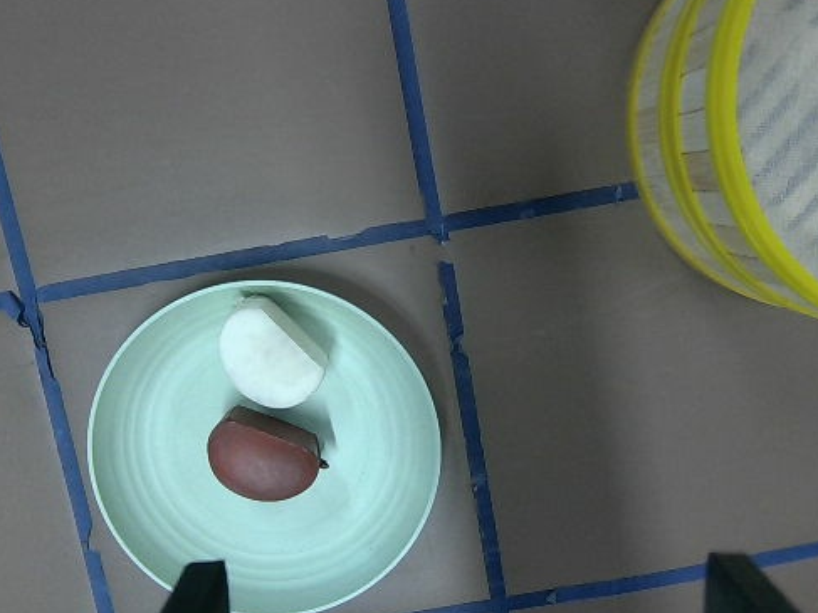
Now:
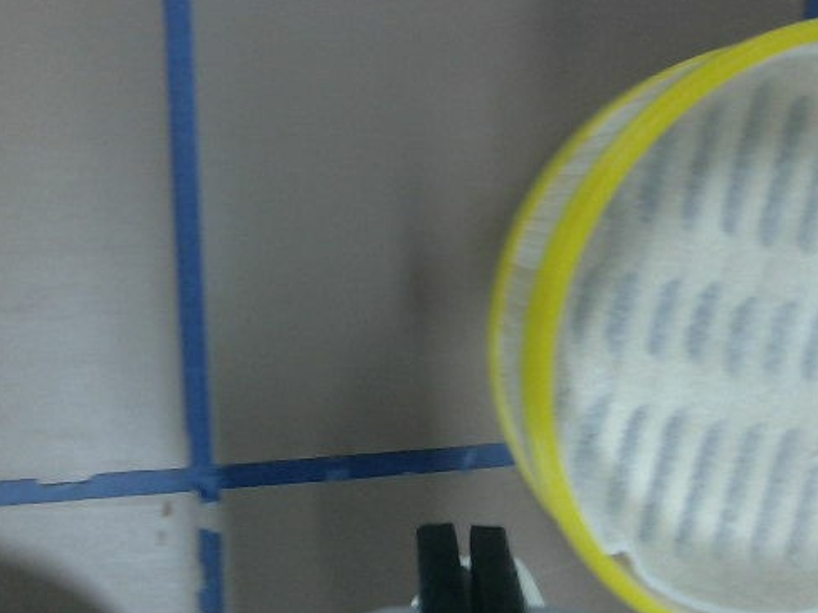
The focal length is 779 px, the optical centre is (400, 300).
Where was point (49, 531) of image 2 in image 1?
[339, 271]
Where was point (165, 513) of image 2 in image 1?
[411, 253]
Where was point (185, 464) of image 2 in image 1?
[423, 217]
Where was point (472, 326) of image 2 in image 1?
[611, 97]
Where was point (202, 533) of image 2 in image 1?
[439, 263]
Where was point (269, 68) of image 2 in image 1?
out of view
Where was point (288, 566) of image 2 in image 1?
[499, 283]
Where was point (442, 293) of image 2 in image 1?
[587, 76]
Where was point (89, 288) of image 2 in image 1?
[351, 100]
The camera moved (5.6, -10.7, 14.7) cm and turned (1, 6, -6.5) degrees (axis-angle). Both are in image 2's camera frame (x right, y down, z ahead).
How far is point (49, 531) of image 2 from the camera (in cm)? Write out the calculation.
Same point in image 1: (339, 271)
Lens distortion: small
With the camera's turn undone = (339, 271) rotated by (-1, -6, 6.5) degrees = (259, 273)
Disparity in y = 273 − 531 = -258 px
Pixels from centre = 273 − 300 = -27 px
Depth = (focal length × move down − pixels from centre × move ahead) / disparity = (779 × (-10.7) − (-27) × 14.7) / (-258) = (-8335.3 − (-396.9)) / (-258) = -7938.4 / (-258) = 30.8 cm
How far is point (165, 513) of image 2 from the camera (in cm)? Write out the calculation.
Same point in image 1: (411, 253)
Lens distortion: small
With the camera's turn undone = (411, 253) rotated by (-1, -6, 6.5) degrees = (334, 263)
Disparity in y = 263 − 513 = -250 px
Pixels from centre = 263 − 300 = -37 px
Depth = (focal length × move down − pixels from centre × move ahead) / disparity = (779 × (-10.7) − (-37) × 14.7) / (-250) = (-8335.3 − (-543.9)) / (-250) = -7791.4 / (-250) = 31.2 cm
